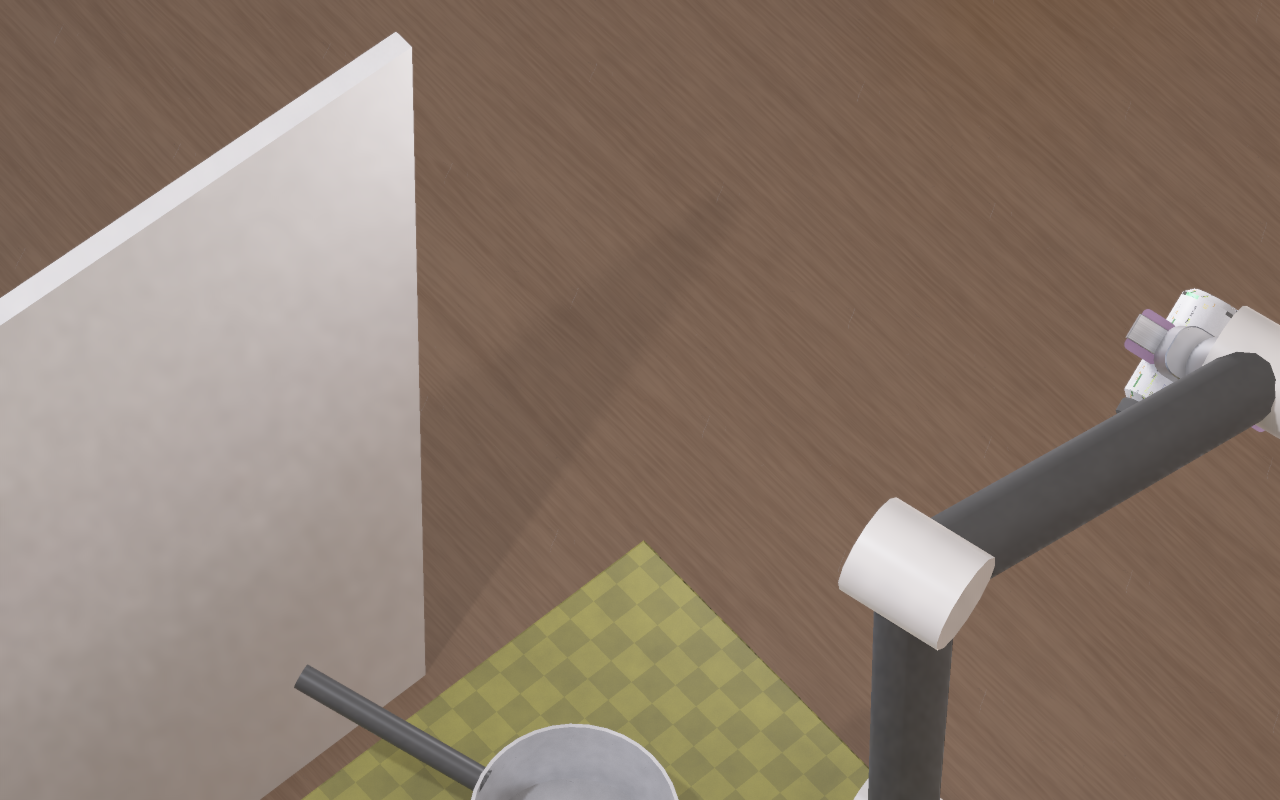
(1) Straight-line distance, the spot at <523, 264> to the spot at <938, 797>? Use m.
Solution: 1.52
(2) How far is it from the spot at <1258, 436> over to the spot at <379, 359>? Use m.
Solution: 1.21
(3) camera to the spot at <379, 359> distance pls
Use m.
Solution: 3.53
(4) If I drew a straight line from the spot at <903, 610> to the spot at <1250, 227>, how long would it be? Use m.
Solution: 1.99
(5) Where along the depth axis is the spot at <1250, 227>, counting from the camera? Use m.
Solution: 4.46
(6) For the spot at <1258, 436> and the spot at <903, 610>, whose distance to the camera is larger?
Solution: spot at <1258, 436>
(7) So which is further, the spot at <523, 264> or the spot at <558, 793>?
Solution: spot at <523, 264>
